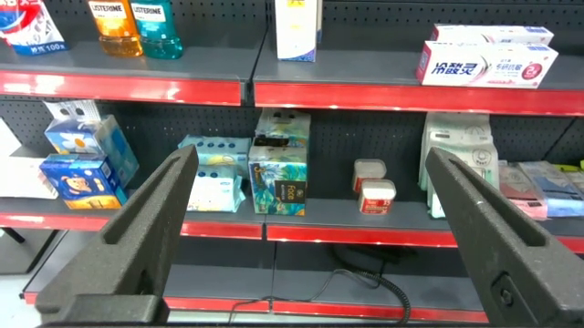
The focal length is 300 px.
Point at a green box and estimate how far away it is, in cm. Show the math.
Location: (280, 169)
Endpoints: (250, 176), (307, 176)
Apparent span = 307 − 250 = 57 px
Physical span ≈ 13.0 cm
Distance from the camera = focal length × physical span ÷ apparent span = 300 × 13.0 ÷ 57 = 68.4 cm
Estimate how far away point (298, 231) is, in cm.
76.2
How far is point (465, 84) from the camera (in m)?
0.49
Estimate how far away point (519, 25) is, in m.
0.70
